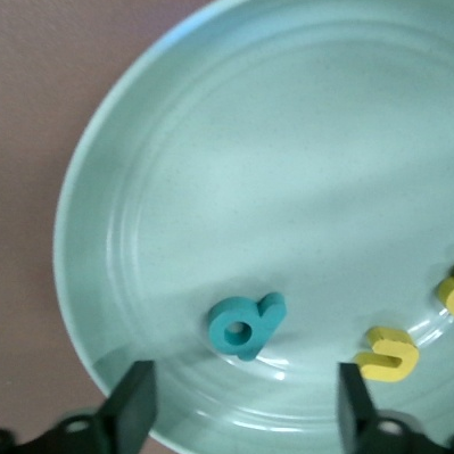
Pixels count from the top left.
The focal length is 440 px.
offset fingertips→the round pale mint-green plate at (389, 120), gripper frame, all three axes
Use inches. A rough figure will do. Right 2 in; up 4 in; forward 0 in.
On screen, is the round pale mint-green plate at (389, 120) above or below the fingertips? Above.
